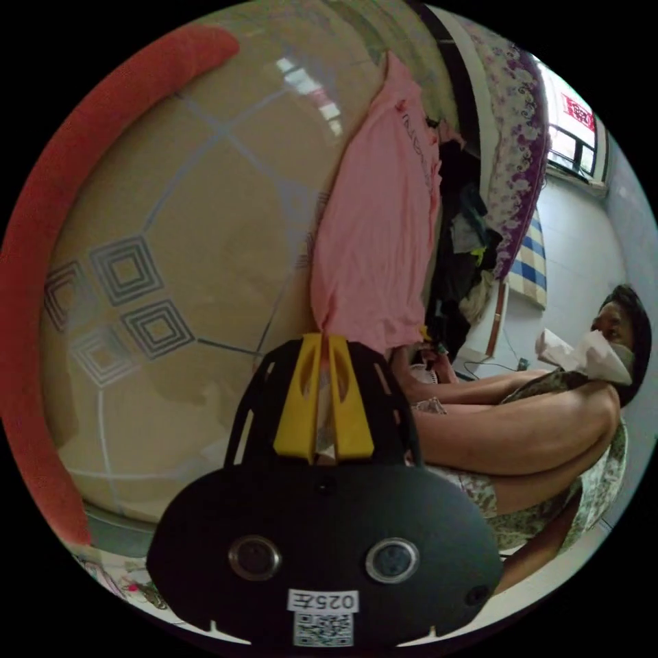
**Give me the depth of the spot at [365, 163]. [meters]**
That's 0.190 meters.

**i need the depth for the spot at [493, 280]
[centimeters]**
It's 116.2 centimeters away.

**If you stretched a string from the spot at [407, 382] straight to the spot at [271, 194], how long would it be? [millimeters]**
It's about 574 millimeters.

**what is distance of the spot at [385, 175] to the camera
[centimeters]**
That's 23.4 centimeters.

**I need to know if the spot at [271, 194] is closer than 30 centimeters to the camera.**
yep

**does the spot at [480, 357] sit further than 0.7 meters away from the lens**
yep

